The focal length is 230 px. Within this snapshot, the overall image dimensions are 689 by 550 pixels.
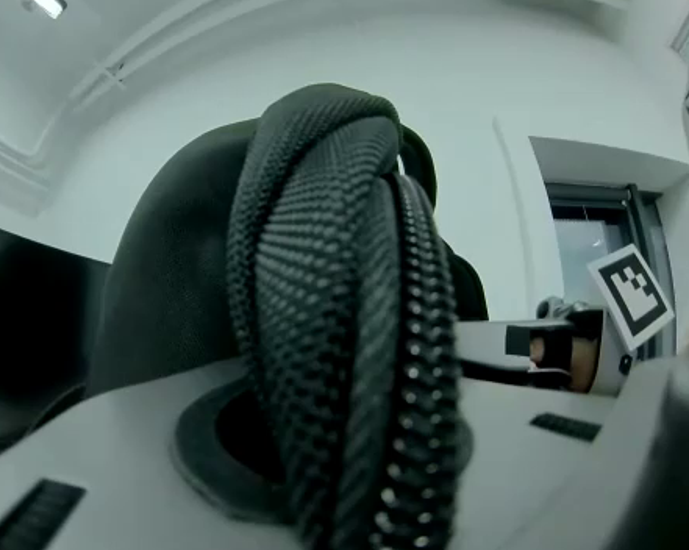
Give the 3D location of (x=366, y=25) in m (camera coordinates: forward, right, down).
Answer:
(0.893, 0.185, -1.373)

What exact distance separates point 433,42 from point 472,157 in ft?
2.404

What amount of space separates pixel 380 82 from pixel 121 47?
194.4cm

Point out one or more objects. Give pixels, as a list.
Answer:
- thick woven strap (344, 353)

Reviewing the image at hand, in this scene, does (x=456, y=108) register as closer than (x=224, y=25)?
Yes

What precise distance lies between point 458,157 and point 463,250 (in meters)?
0.318

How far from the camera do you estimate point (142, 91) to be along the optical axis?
123.3 centimetres

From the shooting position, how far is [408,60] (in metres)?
0.798

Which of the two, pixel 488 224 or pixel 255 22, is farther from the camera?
pixel 255 22

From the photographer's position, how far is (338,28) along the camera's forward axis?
3.026 feet

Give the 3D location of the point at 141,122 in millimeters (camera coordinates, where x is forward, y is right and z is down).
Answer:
(1103, -1472, -1080)

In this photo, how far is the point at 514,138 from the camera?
658mm

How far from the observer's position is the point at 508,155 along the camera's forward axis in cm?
65.3

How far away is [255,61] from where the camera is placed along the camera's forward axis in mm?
982

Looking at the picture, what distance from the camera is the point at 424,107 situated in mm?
743

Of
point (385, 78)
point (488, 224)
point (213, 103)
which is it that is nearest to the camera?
point (488, 224)

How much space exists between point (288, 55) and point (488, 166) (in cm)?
119.2

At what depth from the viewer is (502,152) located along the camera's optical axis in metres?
0.662
